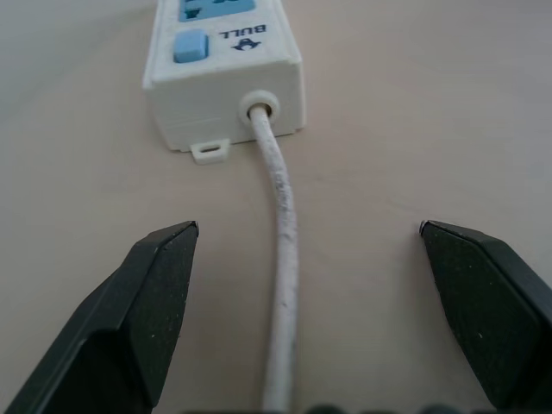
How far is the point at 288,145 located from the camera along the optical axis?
122mm

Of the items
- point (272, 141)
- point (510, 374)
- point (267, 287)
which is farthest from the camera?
point (272, 141)

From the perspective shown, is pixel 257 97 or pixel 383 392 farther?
pixel 257 97

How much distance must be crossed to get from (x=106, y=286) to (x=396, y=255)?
0.073 metres

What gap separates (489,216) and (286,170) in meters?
0.063

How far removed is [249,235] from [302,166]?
0.103ft

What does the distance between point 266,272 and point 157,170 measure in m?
0.059

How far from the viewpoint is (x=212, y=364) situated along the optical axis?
0.076 meters

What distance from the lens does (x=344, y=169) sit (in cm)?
11.3

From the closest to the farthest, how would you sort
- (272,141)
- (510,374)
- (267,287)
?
(510,374), (267,287), (272,141)

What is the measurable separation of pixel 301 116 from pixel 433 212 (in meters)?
0.054

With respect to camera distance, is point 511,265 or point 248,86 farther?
point 248,86

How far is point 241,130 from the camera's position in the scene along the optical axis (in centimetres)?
12.0

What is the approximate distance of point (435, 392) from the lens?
2.91 inches

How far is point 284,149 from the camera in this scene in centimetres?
12.0

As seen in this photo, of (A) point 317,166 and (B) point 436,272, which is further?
(A) point 317,166

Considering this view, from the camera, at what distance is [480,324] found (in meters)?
0.071

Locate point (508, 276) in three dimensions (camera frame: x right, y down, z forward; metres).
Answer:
(0.045, 0.013, 0.065)

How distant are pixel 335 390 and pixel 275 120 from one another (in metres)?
0.083

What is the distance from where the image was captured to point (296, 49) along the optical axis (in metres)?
0.108

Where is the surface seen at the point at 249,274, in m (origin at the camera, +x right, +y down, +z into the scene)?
(-0.007, 0.018, 0.091)

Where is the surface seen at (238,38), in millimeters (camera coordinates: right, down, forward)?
(-13, -57, 113)

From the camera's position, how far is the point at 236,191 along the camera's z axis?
0.111 meters
